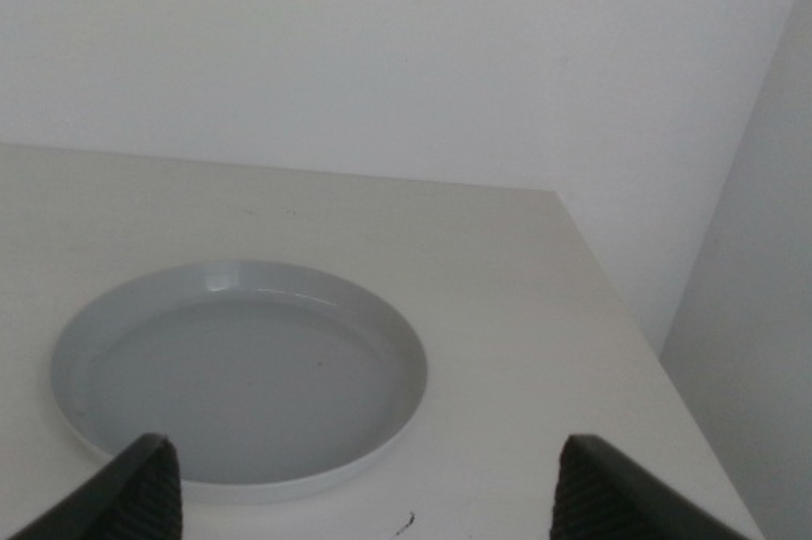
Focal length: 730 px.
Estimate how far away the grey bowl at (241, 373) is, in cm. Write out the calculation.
Physical size ≈ 19.0 cm
Edges: (61, 335), (415, 410)
Apparent size = sqrt((415 - 61)^2 + (410 - 335)^2) = 362 px
Depth = focal length * physical size / apparent size = 730 * 19.0 / 362 = 38.3 cm
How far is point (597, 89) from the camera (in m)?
0.608
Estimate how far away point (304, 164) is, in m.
0.644
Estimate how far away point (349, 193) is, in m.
0.615
